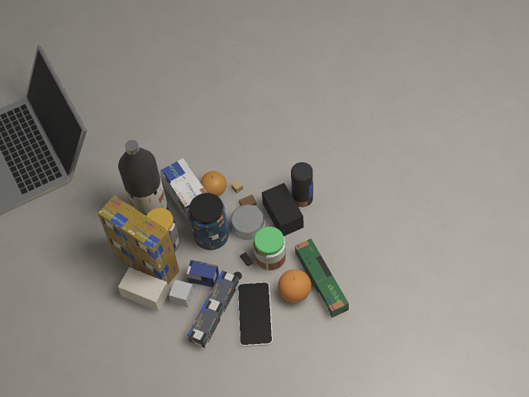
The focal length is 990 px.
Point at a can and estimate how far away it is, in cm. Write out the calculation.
Location: (302, 184)
Endpoints: (292, 184), (312, 184)
Size in the image = 312 - 292 = 20 px
True size ~ 5.0 cm
Depth = focal length * true size / size in the image = 990 * 5.0 / 20 = 247.5 cm
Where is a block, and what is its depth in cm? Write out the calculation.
Location: (144, 289)
Endpoints: (121, 279), (165, 297)
Size in the image = sqrt((165 - 121)**2 + (297 - 279)**2) = 48 px
True size ~ 11.1 cm
Depth = focal length * true size / size in the image = 990 * 11.1 / 48 = 228.9 cm
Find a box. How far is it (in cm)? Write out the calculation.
Location: (213, 309)
Endpoints: (195, 344), (231, 275)
Size in the image = sqrt((231 - 195)**2 + (344 - 275)**2) = 78 px
True size ~ 18.4 cm
Depth = focal length * true size / size in the image = 990 * 18.4 / 78 = 233.5 cm
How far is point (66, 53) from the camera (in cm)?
276.9
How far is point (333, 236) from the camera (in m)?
2.435
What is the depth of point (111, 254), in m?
2.439
